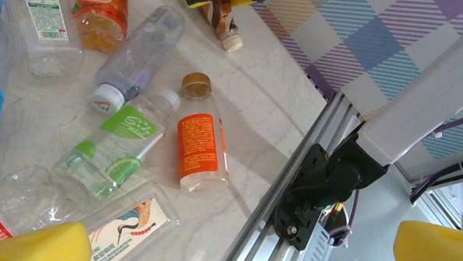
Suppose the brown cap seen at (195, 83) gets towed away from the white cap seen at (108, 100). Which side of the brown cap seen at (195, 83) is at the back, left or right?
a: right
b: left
b
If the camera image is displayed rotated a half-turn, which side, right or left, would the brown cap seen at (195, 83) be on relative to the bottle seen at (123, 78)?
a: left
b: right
a
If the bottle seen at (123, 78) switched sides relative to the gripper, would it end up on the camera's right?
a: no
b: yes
b
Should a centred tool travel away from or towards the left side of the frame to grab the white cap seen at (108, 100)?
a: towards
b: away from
a
